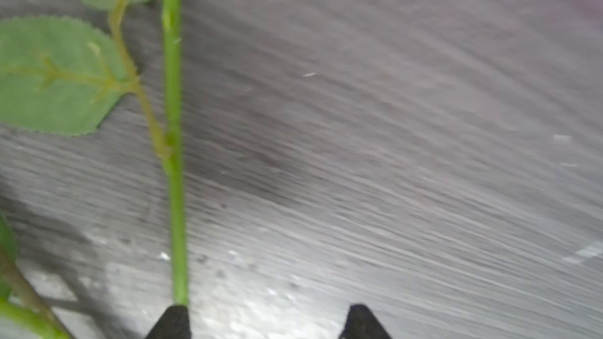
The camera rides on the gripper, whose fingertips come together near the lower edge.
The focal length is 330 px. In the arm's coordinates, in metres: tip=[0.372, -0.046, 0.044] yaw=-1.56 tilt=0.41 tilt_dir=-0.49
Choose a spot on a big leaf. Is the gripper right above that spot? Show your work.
Big leaf: at (37, 70)
Spot straight below the gripper: (244, 273)
Error right in the image ≈ -0.062 m
Error up in the image ≈ 0.068 m
Image right, in the arm's axes = (cos(yaw), sin(yaw)) = (cos(-1.56), sin(-1.56)) = (0.011, -1.000)
Image up, in the arm's axes = (-sin(yaw), cos(yaw)) = (1.000, 0.011)
Move = error right · image right + error up · image up = -0.062 · (0.011, -1.000) + 0.068 · (1.000, 0.011) = (0.067, 0.063) m
New position = tip + move = (0.372, -0.046) + (0.067, 0.063) = (0.439, 0.017) m
Distance to move = √(0.067² + 0.063²) = 0.092 m
Lined up (within 0.02 m)? 0.092 ≥ 0.02, so no
